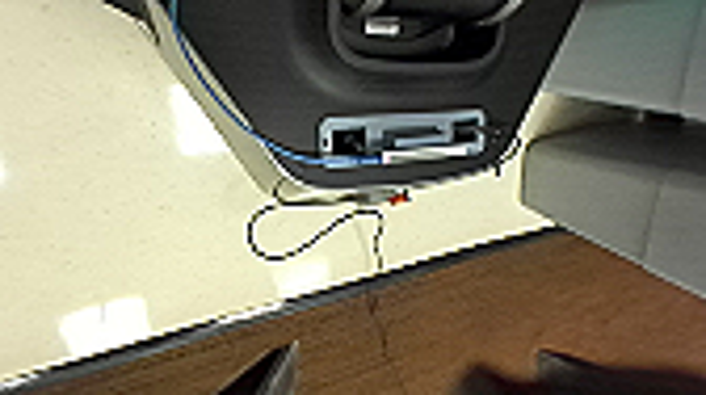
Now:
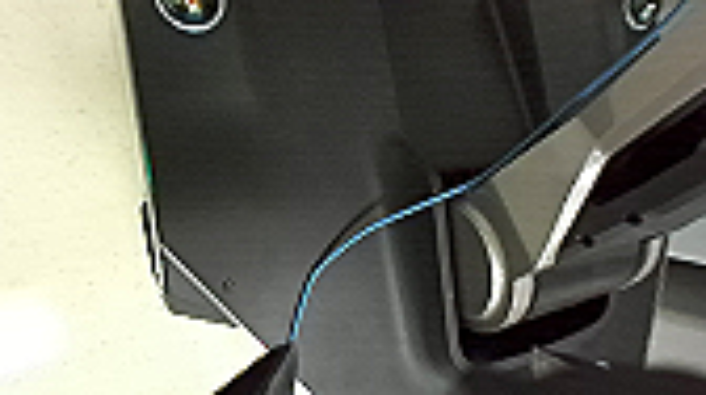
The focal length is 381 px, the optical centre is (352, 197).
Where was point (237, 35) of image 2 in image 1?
out of view
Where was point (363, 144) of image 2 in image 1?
out of view
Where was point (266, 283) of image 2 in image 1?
out of view
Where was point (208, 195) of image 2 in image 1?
out of view
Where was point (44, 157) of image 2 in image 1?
out of view
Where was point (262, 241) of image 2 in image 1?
out of view
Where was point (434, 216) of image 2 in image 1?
out of view
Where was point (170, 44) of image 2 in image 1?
out of view
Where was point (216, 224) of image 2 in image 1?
out of view
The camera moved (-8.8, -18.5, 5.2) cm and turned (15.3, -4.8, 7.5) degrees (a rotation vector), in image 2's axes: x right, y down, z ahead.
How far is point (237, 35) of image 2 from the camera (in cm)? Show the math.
Match in image 1: out of view, so can't triangulate
Depth by eye ≈ 33.1 cm
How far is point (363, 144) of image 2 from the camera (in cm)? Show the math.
Match in image 1: out of view, so can't triangulate
Depth by eye ≈ 34.7 cm
